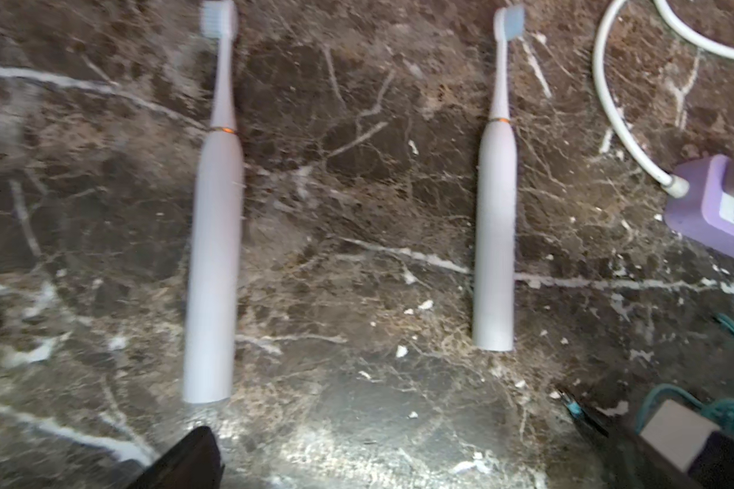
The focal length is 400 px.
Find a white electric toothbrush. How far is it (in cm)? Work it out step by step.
Position in the image: (216, 219)
Edge pixels: (207, 402), (227, 0)
Apparent span = √((227 − 207)² + (402 − 0)²) = 402 px
Real span ≈ 20.9 cm
Depth = focal length × real span ÷ apparent span = 400 × 20.9 ÷ 402 = 20.8 cm
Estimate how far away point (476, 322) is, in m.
0.242
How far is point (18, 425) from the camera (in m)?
0.203
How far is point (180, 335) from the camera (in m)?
0.222
